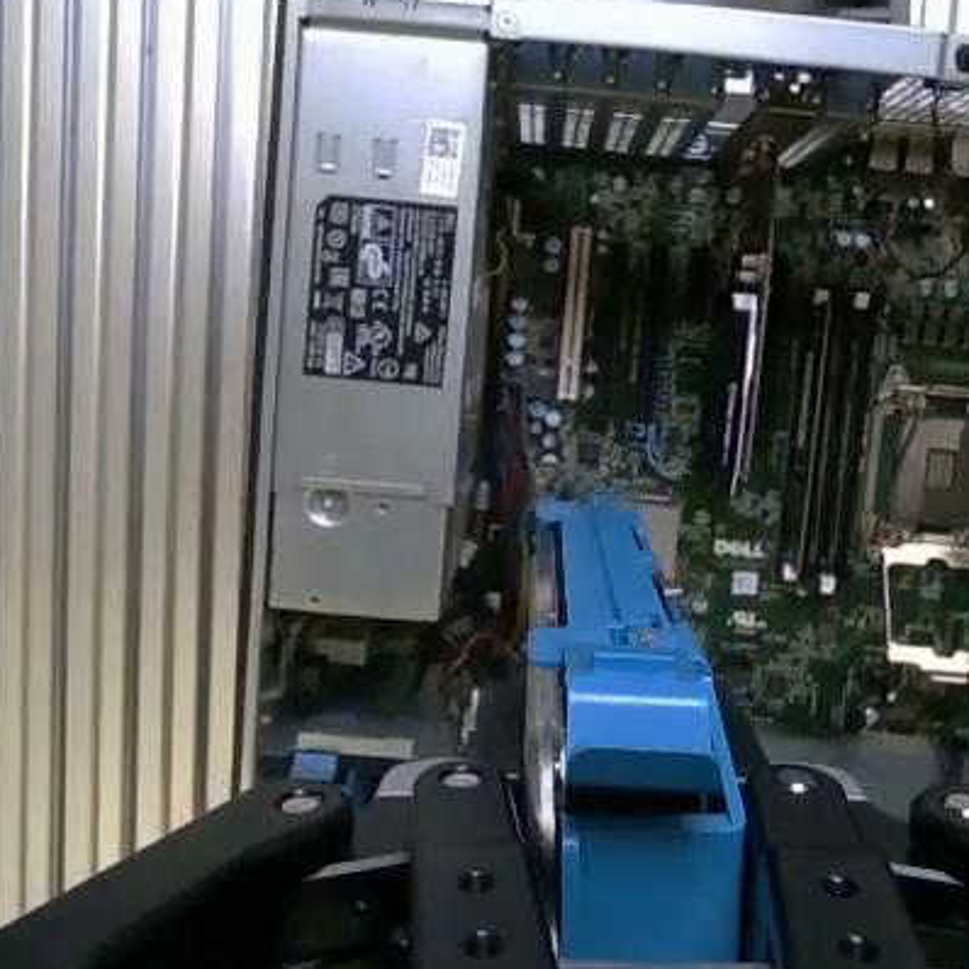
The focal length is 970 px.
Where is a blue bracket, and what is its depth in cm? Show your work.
Location: (646, 743)
Edges: (565, 738), (722, 721)
Size in pixels = √((722 − 565)² + (738 − 721)²) = 158 px
Actual size ≈ 2.0 cm
Depth = focal length × actual size ÷ size in pixels = 970 × 2.0 ÷ 158 = 12.3 cm
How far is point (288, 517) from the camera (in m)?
0.349
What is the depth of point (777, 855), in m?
0.099
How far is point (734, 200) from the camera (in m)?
0.482
